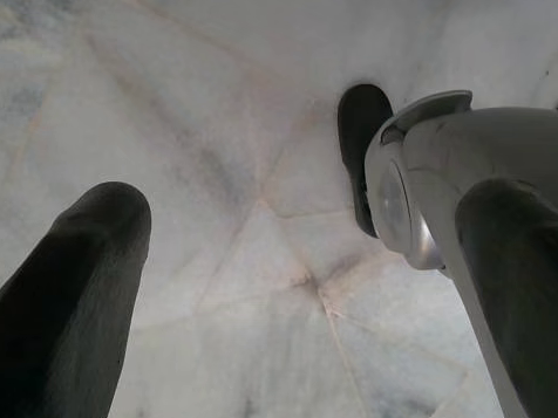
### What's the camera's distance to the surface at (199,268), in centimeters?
62.5 centimeters

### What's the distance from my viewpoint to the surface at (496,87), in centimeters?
56.7 centimeters

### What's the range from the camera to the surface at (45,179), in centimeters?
60.4 centimeters

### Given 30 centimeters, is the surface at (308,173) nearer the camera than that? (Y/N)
N

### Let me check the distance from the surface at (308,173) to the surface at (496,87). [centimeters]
24.9 centimeters

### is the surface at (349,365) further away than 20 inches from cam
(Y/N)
Y

